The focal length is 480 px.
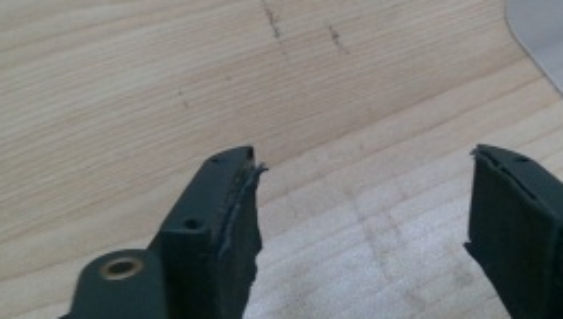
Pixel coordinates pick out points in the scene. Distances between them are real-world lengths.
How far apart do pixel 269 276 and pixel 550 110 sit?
113mm

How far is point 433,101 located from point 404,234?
0.169ft

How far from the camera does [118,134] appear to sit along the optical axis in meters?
0.180

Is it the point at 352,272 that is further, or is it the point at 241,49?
the point at 241,49

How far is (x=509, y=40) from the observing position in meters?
0.175

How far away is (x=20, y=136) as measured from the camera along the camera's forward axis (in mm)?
185

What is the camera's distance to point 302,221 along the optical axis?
155 mm

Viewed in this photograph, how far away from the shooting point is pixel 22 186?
17.5 centimetres

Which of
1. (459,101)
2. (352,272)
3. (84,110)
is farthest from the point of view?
(84,110)

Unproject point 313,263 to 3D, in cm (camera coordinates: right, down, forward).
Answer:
(1.0, 3.2, 14.9)

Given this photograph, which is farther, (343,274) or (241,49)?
(241,49)

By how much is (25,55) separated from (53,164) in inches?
2.23

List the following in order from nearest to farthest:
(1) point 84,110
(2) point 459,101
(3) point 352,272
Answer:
(3) point 352,272, (2) point 459,101, (1) point 84,110

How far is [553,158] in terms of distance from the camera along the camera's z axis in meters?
0.152

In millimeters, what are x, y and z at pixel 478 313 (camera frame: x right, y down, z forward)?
(58, 45, 135)

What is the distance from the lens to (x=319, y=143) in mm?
167

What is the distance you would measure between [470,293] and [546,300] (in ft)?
0.224

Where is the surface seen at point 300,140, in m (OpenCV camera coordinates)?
(0.007, -0.007, 0.169)

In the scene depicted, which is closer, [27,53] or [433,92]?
[433,92]

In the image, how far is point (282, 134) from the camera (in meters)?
0.171

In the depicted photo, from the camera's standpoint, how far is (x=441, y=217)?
0.149 m

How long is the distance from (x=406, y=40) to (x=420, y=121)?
1.44 inches

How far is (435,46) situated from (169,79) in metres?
0.104
